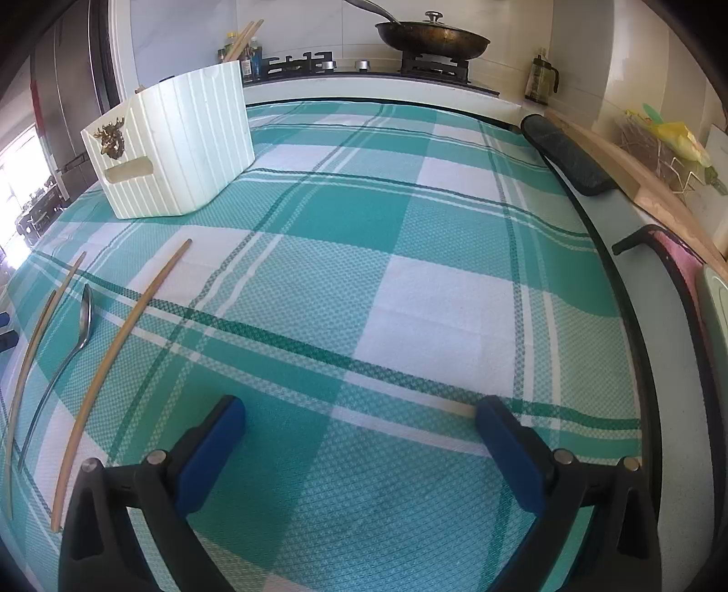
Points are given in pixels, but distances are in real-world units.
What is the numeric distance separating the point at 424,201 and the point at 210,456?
211mm

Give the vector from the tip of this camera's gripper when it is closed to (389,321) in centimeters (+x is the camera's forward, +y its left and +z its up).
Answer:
(0.5, -1.3, 3.3)

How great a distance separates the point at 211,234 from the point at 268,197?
57mm

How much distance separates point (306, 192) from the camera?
0.210m

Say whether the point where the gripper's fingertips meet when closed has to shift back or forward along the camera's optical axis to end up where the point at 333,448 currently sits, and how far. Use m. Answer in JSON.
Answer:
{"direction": "back", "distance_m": 0.031}

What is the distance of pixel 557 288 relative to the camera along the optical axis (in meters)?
0.148

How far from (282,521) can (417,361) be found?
88 mm

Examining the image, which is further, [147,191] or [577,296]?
[147,191]

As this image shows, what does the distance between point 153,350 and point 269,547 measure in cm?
11.6

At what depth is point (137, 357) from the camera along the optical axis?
0.120 m

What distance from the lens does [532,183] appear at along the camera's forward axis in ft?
0.798

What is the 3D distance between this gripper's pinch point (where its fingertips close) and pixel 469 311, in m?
0.069

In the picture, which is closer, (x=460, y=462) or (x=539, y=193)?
(x=460, y=462)

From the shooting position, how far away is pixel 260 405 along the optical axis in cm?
10.9

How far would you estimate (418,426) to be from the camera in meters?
0.103

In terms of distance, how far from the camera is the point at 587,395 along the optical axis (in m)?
0.104

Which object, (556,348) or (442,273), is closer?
(556,348)

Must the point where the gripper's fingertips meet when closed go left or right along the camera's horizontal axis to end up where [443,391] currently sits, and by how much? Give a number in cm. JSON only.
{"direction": "right", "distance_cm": 3.5}

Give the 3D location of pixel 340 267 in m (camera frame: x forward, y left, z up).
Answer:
(0.157, 0.011, 0.027)

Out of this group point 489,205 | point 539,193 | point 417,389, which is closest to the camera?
point 417,389

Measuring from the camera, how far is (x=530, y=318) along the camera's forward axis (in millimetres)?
134

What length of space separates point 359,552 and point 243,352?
10.1 centimetres

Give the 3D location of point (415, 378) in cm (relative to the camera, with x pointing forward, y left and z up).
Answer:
(11.6, -2.4, -2.7)

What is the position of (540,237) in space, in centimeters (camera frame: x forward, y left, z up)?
(18.0, -14.2, 6.1)

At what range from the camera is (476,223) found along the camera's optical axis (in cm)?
18.5

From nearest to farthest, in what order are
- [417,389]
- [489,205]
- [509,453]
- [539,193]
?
1. [509,453]
2. [417,389]
3. [489,205]
4. [539,193]

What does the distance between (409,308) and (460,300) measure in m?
0.029
